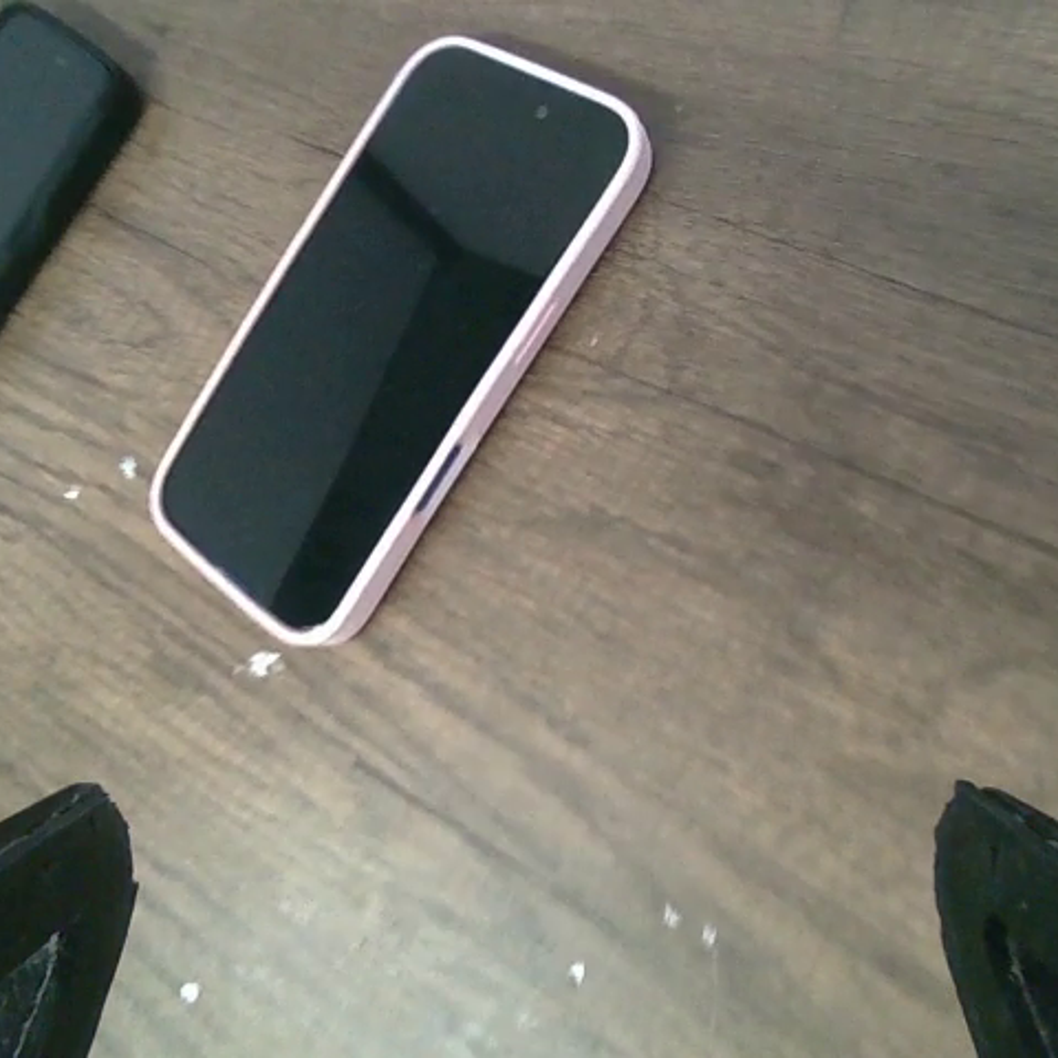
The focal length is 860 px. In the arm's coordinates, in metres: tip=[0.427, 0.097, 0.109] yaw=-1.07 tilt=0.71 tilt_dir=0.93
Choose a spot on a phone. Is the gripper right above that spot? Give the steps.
Phone: pixel (488, 181)
Spot straight below the gripper: (681, 772)
Error right in the picture ~ -0.041 m
Error up in the picture ~ 0.138 m
Picture right, in the arm's axes = (cos(yaw), sin(yaw)) = (cos(-1.07), sin(-1.07)) = (0.480, -0.877)
Picture up, in the arm's axes = (-sin(yaw), cos(yaw)) = (0.877, 0.480)
Move = error right * picture right + error up * picture up = -0.041 * (0.480, -0.877) + 0.138 * (0.877, 0.480) = (0.101, 0.102) m
New position = tip + move = (0.427, 0.097) + (0.101, 0.102) = (0.528, 0.199) m
Distance to move = sqrt(0.101**2 + 0.102**2) = 0.144 m
Lined up (within 0.02 m)? 0.144 >= 0.02, so no
